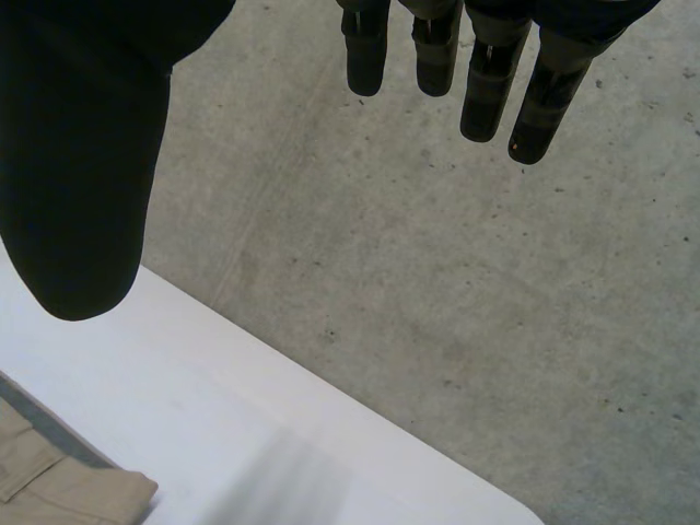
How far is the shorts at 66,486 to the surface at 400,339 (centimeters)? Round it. 49 centimetres
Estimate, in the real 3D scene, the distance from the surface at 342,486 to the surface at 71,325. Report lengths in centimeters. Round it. 38 centimetres
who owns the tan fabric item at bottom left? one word Unknown
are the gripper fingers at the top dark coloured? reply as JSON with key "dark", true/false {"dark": true}
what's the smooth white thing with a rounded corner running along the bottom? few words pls a white tabletop
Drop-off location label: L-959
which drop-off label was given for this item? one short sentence The drop-off label is L-959.
